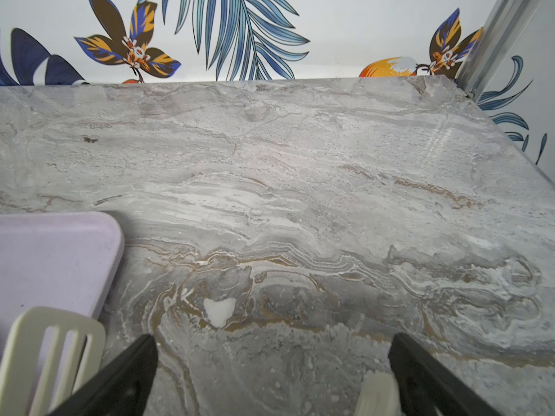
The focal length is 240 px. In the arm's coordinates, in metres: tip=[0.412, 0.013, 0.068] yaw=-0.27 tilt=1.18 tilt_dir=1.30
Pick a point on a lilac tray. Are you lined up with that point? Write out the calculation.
Lilac tray: at (19, 263)
Going straight down, the gripper lands at: (286, 375)
Offset right in the picture ~ -0.193 m
Offset up in the picture ~ 0.063 m
Picture right, in the arm's axes = (cos(yaw), sin(yaw)) = (cos(-0.27), sin(-0.27)) = (0.964, -0.267)
Picture up, in the arm's axes = (-sin(yaw), cos(yaw)) = (0.267, 0.964)
Move = offset right * picture right + offset up * picture up = -0.193 * (0.964, -0.267) + 0.063 * (0.267, 0.964) = (-0.169, 0.112) m
Goal = tip + move = (0.412, 0.013) + (-0.169, 0.112) = (0.243, 0.125) m
Distance to move = sqrt((-0.169)**2 + 0.112**2) = 0.203 m
Lined up (within 0.02 m)? 0.203 >= 0.02, so no
